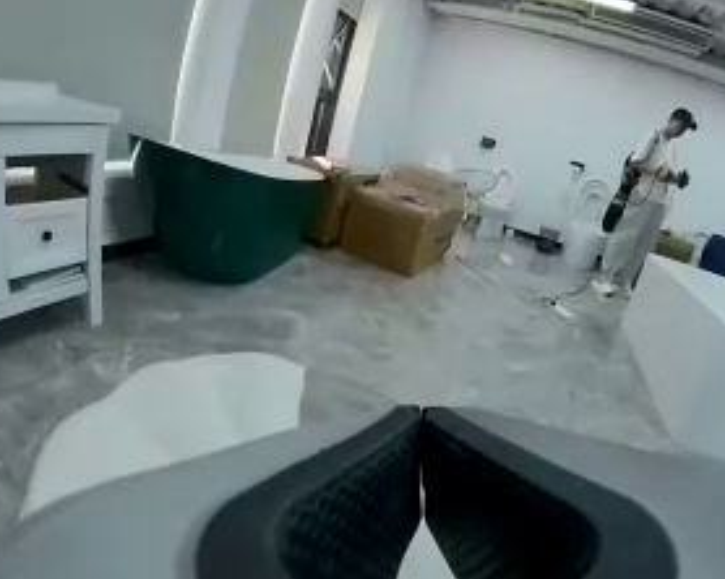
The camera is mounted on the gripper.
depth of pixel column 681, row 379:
4.7 ft
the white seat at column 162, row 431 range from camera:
2.7 ft
